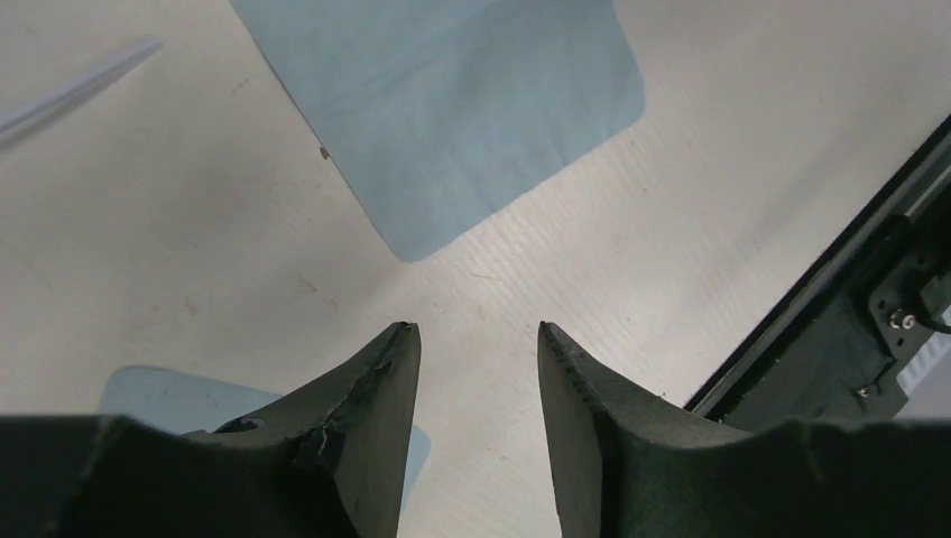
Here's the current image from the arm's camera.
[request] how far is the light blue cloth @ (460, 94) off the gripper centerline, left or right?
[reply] 0.3 in left.
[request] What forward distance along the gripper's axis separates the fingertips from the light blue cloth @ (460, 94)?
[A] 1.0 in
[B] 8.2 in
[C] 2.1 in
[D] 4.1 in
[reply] [D] 4.1 in
